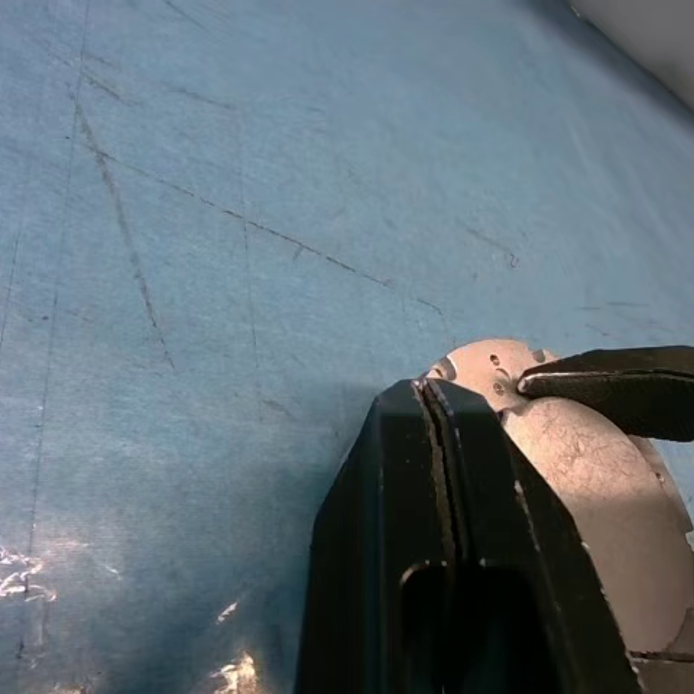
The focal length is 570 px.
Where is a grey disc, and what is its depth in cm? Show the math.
Pixel: (605, 508)
Endpoints: (489, 340), (687, 612)
Apparent span = √((687 - 489)² + (612 - 340)²) = 336 px
Actual span ≈ 7.4 cm
Depth = focal length · actual span / apparent span = 570 · 7.4 / 336 = 12.6 cm
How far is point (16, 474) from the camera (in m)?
0.102
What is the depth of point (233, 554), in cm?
11.7
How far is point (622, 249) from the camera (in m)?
0.326
